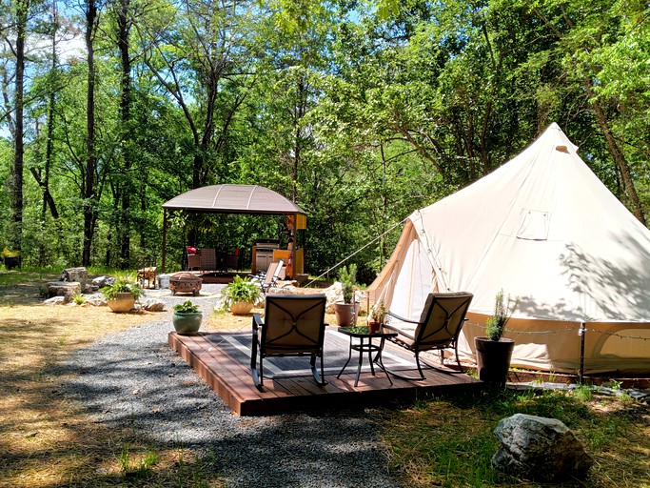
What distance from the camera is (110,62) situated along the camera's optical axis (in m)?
22.6

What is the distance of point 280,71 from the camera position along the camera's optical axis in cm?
1822

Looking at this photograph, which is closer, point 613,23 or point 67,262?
point 613,23

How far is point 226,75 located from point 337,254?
8.70m

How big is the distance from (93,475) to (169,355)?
3211 millimetres

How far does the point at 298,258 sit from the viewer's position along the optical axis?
51.0ft

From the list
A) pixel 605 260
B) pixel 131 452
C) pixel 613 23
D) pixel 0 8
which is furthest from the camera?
pixel 0 8

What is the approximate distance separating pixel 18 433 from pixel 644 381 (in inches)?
239

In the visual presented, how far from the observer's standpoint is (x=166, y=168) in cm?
2036

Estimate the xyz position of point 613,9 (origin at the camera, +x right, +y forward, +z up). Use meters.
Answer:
(5.08, 8.90, 4.14)

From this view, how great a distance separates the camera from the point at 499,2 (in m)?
11.7

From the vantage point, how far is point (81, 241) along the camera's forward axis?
20062mm

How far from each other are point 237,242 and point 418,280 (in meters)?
14.5

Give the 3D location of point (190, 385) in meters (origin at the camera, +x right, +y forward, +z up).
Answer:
(-1.30, 4.88, -1.37)

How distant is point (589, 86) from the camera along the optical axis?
450 inches

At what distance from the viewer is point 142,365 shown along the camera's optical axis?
5.58 meters

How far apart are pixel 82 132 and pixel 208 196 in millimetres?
11311

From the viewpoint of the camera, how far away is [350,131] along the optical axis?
13016 mm

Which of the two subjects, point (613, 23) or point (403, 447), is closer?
point (403, 447)

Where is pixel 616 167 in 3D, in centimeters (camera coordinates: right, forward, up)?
(844, 1463, 222)

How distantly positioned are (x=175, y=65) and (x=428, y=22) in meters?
11.7

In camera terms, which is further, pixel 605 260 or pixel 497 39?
pixel 497 39

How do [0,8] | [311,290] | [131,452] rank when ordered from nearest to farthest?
1. [131,452]
2. [311,290]
3. [0,8]
